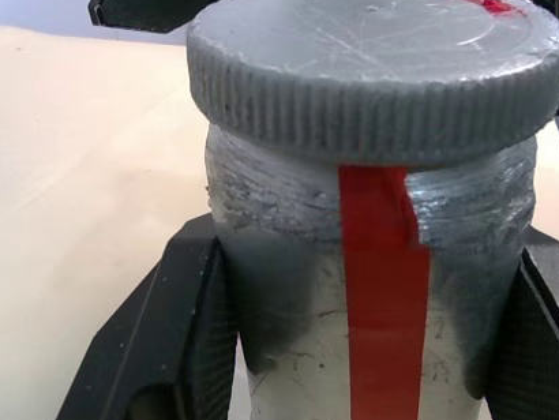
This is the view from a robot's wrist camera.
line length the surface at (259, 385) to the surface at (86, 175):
15.0 inches
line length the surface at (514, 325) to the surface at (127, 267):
11.4 inches
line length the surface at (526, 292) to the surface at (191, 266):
1.7 inches
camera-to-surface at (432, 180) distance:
2.3 inches
